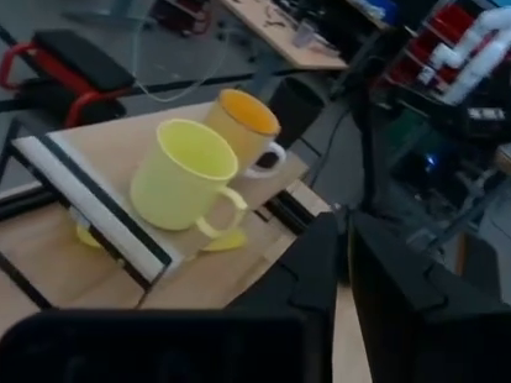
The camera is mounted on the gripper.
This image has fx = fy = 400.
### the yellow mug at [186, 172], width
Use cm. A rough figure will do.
Maybe 11 centimeters.

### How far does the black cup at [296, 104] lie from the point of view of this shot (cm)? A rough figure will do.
57 centimeters.

